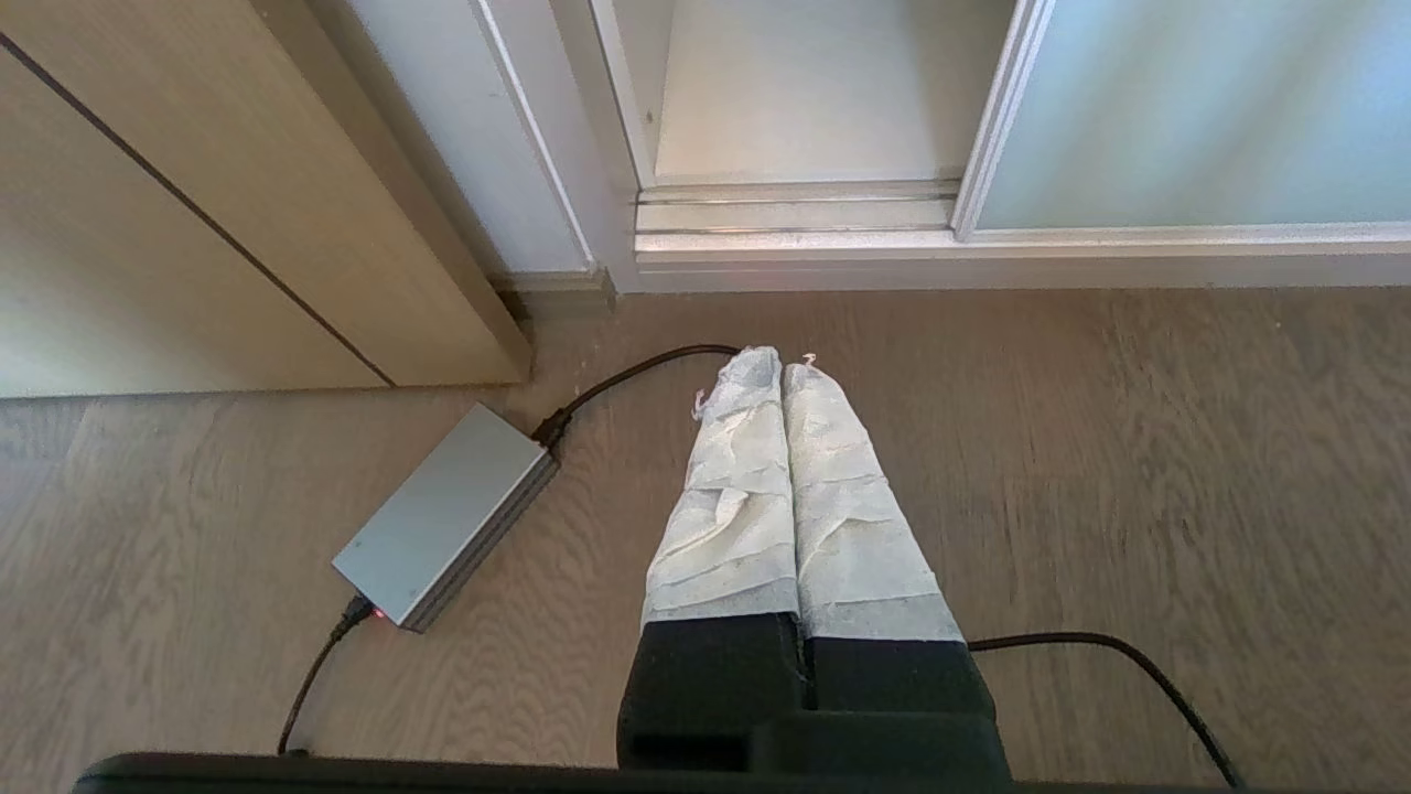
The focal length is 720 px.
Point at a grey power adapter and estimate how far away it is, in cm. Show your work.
Position in the image: (433, 530)
Edges: (372, 602), (521, 433)
Size in pixels = sqrt((521 - 372)^2 + (602 - 433)^2) = 225 px
Physical size: about 20.5 cm
Depth = focal length * physical size / size in pixels = 720 * 20.5 / 225 = 65.6 cm
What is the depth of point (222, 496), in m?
0.79
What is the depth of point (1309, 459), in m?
0.71
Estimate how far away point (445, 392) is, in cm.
81.5
